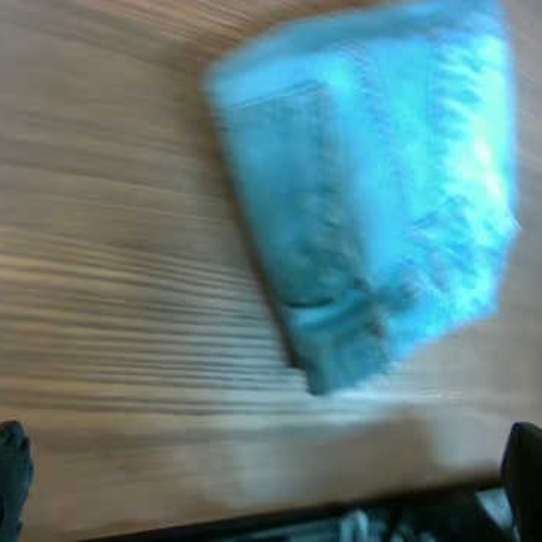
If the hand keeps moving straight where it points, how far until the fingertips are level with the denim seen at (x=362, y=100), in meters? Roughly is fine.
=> About 0.20m along the axis.
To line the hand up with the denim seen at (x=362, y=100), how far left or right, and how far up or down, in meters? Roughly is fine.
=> 0.05m to the right and 0.04m up, then it's aligned.
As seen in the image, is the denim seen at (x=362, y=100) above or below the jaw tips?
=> In the image, the denim seen at (x=362, y=100) is above the jaw tips.
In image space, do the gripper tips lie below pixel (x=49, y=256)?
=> Yes.
